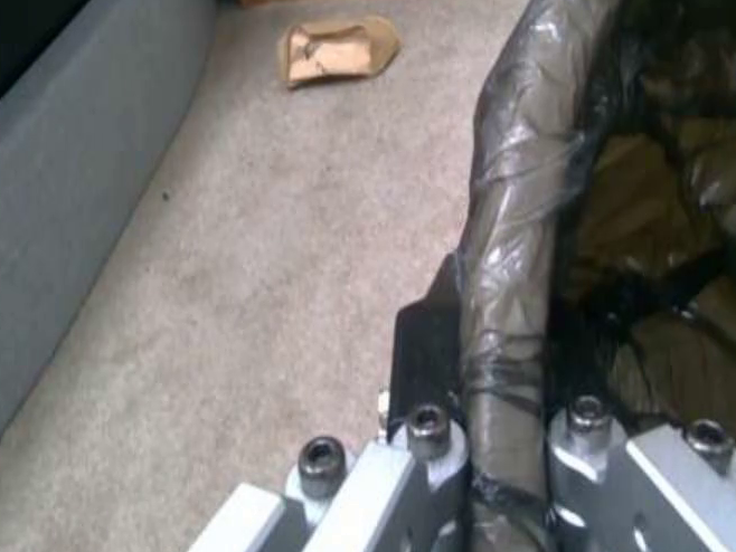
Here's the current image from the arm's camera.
- farther of the spot at (178, 352) and the spot at (313, 135): The spot at (313, 135).
- the spot at (201, 162) depth from viewpoint: 886 millimeters.
- the spot at (312, 57) camera range: 951 millimeters.
- the spot at (157, 259) z-depth: 775 millimeters.
- range offset the spot at (160, 94) behind the spot at (88, 466): 307 millimeters.
- spatial distance the spot at (88, 466) to the spot at (178, 352): 124 millimeters.
- Euclidean the spot at (160, 94)–the spot at (312, 57): 242 millimeters.
